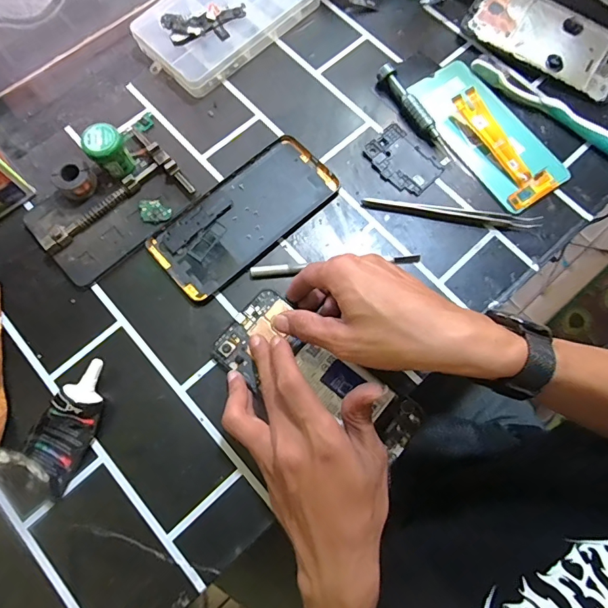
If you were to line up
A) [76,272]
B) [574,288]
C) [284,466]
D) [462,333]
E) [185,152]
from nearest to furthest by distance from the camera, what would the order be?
[462,333] → [284,466] → [76,272] → [185,152] → [574,288]

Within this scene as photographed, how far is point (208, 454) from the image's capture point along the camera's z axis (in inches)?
12.73

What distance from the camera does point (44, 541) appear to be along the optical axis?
1.009ft

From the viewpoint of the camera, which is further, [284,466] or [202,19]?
[202,19]

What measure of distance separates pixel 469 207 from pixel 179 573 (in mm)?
362

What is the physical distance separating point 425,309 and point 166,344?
0.672ft

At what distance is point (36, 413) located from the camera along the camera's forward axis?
0.328 m

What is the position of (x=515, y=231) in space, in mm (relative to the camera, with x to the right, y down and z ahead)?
(180, -61, 371)

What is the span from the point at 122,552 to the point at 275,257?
0.243 metres

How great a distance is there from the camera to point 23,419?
32.7cm

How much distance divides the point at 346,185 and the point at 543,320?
103.0 cm

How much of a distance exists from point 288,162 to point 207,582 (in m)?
0.334

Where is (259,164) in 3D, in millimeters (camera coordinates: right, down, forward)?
(-40, -125, 393)

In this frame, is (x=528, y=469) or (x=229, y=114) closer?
(x=528, y=469)

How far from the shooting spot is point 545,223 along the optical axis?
376mm

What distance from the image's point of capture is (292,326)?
30.5cm

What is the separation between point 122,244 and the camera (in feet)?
1.204

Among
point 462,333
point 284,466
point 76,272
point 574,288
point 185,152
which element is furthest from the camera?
point 574,288

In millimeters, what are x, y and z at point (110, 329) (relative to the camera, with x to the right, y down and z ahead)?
(-155, 20, 350)

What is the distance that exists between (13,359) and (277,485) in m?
0.232

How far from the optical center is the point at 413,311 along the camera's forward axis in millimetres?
253

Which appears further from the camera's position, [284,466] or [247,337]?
[247,337]

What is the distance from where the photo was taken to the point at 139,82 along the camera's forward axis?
1.377 feet
